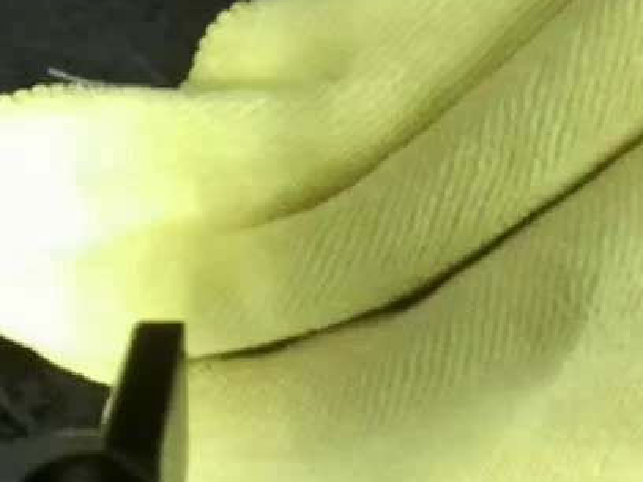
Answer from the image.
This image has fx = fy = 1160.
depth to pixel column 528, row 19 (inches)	7.5
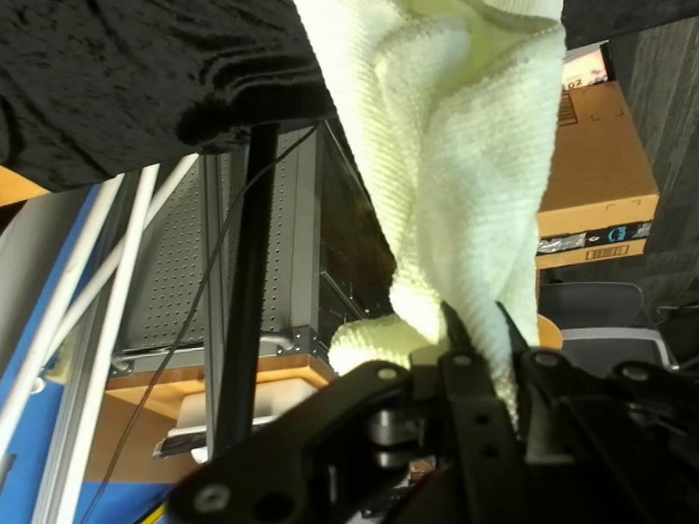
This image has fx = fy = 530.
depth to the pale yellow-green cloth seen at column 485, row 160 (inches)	5.9
